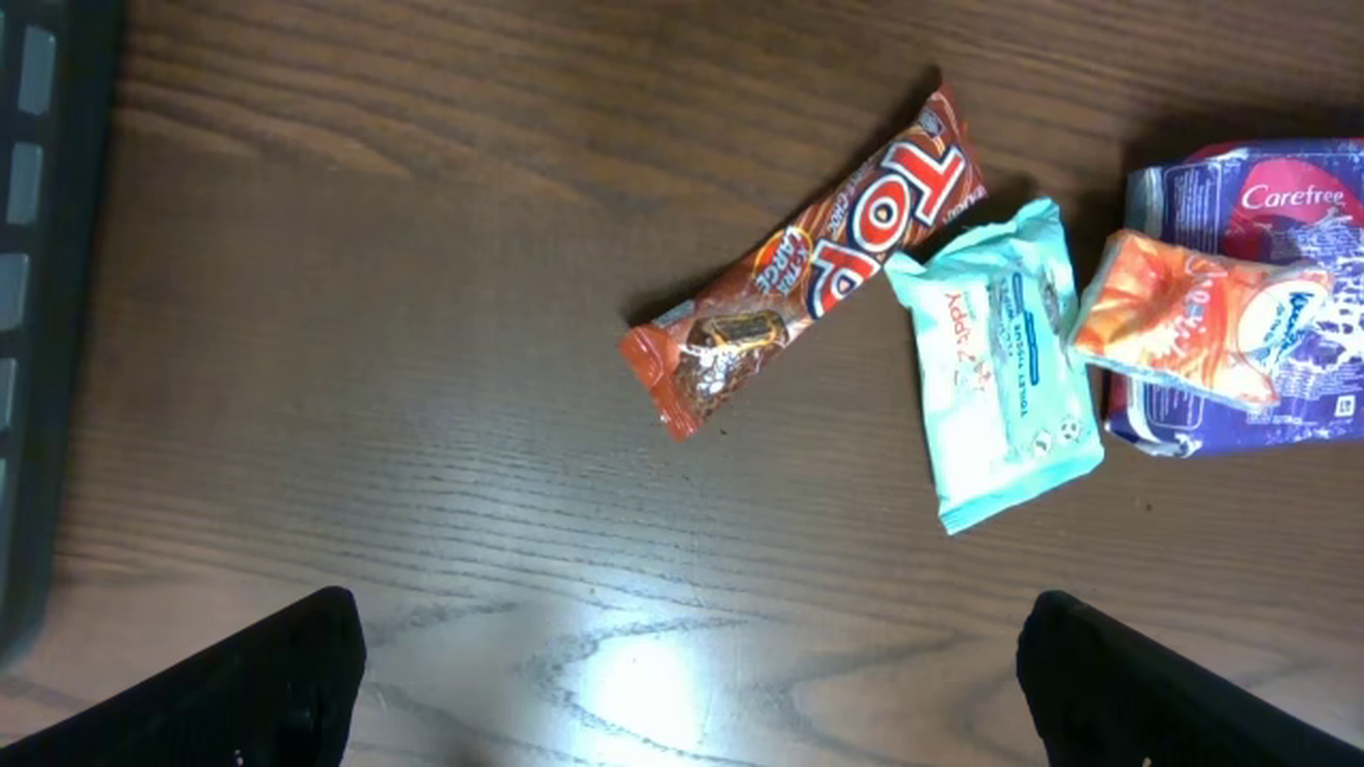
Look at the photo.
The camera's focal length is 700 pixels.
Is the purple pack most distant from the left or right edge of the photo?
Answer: left
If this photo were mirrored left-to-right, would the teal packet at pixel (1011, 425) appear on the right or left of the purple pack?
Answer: right
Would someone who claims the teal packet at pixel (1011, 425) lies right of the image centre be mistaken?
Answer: no
